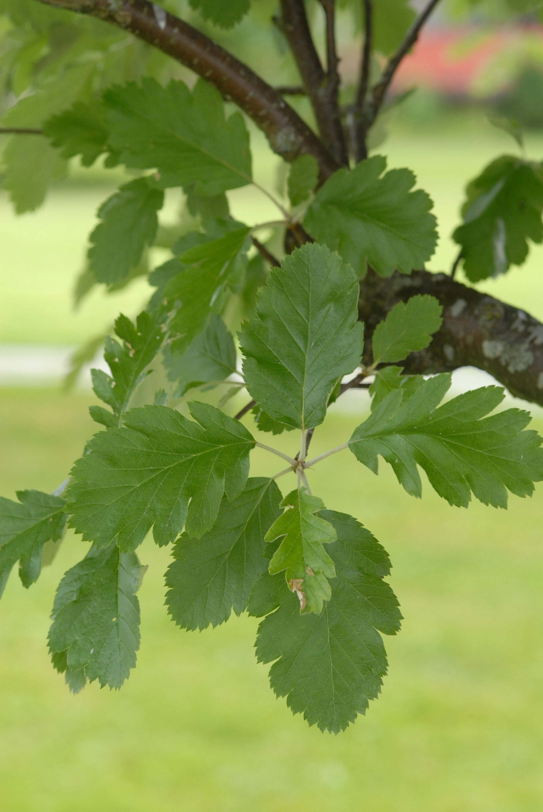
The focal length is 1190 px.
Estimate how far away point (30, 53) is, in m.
0.554
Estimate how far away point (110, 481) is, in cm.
48.8
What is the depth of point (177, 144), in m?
0.519
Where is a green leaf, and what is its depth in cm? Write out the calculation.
Position in the image: (333, 636)
Endpoints: (308, 722), (357, 522)
Apparent size = sqrt((357 - 308)^2 + (722 - 522)^2) = 206 px
True size: about 8.5 cm
Depth = focal length * true size / apparent size = 1190 * 8.5 / 206 = 49.1 cm
